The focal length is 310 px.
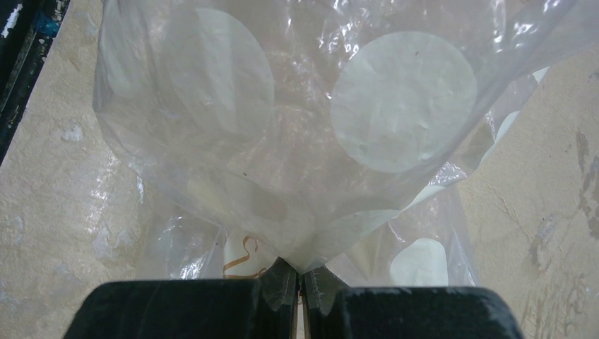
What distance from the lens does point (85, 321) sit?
3.1 centimetres

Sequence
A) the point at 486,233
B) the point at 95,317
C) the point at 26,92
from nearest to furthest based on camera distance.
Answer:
1. the point at 95,317
2. the point at 26,92
3. the point at 486,233

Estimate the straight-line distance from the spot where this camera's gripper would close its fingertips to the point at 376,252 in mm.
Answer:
77

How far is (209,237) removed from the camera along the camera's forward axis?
0.573ft

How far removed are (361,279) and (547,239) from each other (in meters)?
0.167

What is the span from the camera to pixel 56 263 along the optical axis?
15.9 centimetres

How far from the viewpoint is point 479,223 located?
22.8 centimetres

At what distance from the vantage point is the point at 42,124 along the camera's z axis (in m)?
0.157

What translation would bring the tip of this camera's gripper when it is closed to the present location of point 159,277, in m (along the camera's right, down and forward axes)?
(-0.079, 0.023, 0.025)

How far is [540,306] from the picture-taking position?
0.801 ft

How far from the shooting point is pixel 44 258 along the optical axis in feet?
0.518

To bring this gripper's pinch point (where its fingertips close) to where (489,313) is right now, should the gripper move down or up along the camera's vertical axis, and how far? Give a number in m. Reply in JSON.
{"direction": "up", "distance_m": 0.021}

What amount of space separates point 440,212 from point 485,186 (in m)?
0.044

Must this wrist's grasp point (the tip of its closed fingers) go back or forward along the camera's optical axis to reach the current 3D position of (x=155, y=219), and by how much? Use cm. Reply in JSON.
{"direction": "forward", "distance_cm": 2.5}

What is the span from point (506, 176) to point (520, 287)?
0.089 m

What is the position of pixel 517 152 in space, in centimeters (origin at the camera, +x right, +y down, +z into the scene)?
(16.6, -1.6, 23.7)

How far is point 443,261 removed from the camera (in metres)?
0.219

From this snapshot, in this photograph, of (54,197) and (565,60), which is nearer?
(54,197)

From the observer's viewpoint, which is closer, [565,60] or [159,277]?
[159,277]

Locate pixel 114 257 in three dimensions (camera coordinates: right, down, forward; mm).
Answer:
(-104, 46, 166)

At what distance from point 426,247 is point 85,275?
210 mm

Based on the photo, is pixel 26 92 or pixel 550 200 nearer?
pixel 26 92

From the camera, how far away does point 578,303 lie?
0.255 metres

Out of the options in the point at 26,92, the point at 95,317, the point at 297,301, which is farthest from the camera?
the point at 26,92

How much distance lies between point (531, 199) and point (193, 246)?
25.3cm

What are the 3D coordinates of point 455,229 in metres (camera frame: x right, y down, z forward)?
(0.110, 0.041, 0.222)

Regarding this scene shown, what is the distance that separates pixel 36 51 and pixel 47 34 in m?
0.011
